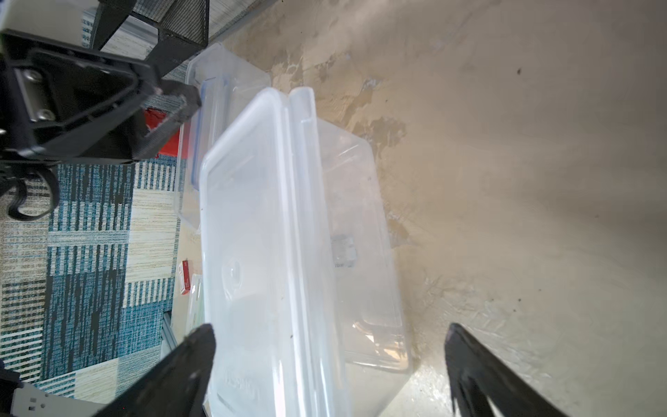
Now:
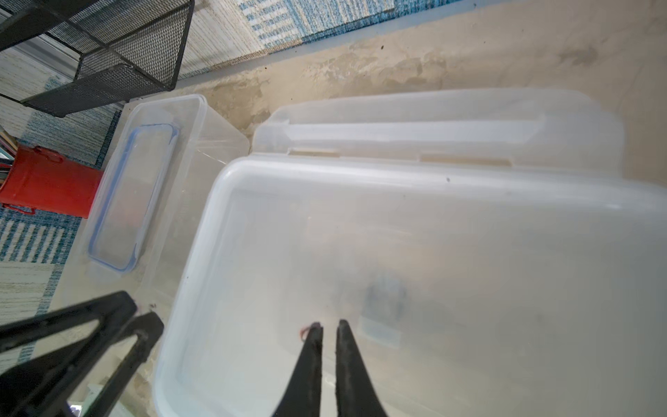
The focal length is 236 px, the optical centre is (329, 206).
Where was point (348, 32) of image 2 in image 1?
out of view
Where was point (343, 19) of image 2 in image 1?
out of view
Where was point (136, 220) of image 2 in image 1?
hidden
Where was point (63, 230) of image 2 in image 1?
[179, 169]
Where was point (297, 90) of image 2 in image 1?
[306, 22]
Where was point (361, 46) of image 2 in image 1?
out of view
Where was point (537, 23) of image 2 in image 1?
out of view
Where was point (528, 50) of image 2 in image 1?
out of view
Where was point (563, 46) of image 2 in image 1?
out of view
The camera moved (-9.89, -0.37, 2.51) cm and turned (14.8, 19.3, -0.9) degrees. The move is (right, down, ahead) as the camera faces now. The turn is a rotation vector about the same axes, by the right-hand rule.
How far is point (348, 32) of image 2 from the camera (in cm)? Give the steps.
Match in image 1: out of view, so can't triangulate
Estimated depth ≈ 32.6 cm
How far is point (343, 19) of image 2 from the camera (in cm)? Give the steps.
Match in image 1: out of view, so can't triangulate
Estimated depth ≈ 32.0 cm
